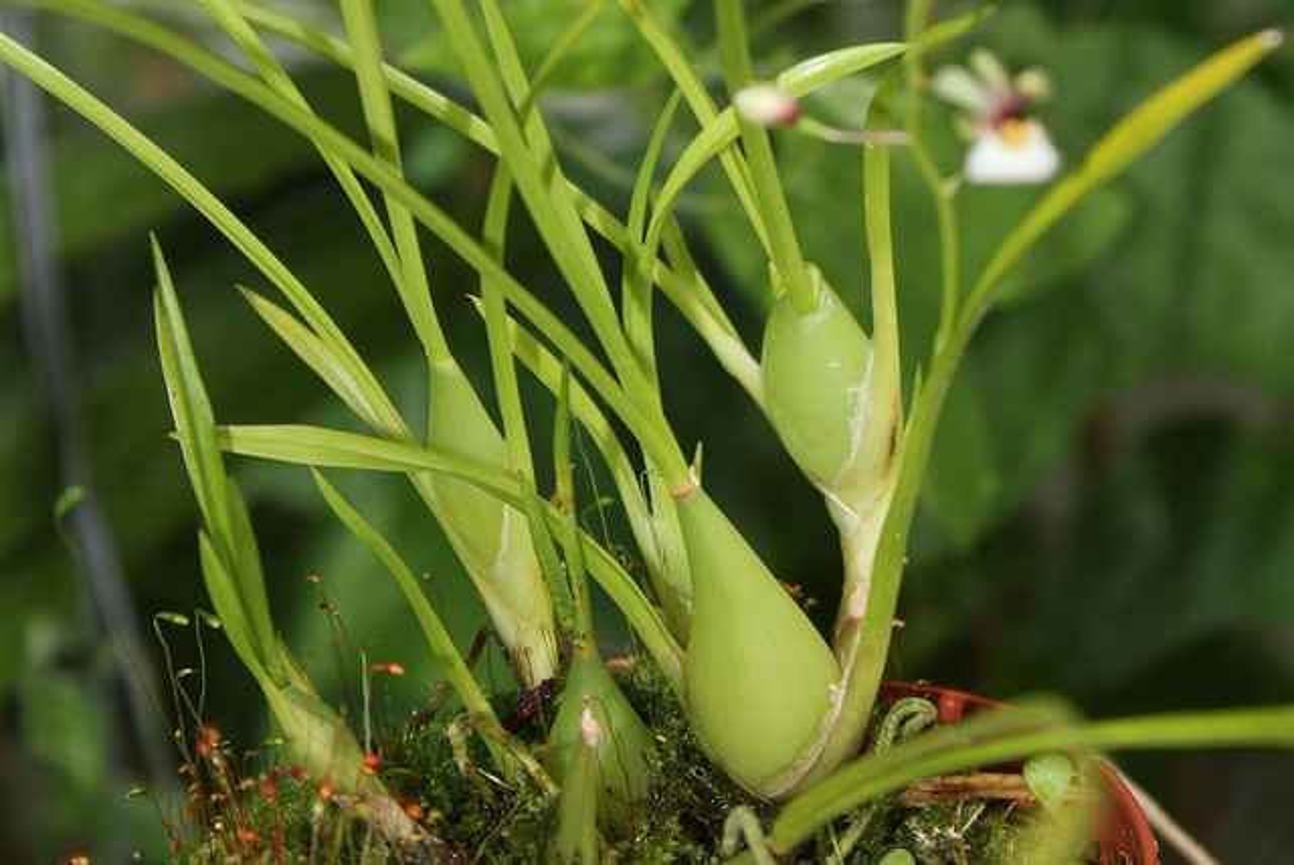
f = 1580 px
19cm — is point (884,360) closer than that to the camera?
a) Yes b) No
a
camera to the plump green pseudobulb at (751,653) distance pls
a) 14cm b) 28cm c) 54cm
a
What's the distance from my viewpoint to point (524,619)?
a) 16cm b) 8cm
a
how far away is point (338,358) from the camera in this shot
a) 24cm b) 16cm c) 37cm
b
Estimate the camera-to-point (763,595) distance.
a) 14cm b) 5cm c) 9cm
a
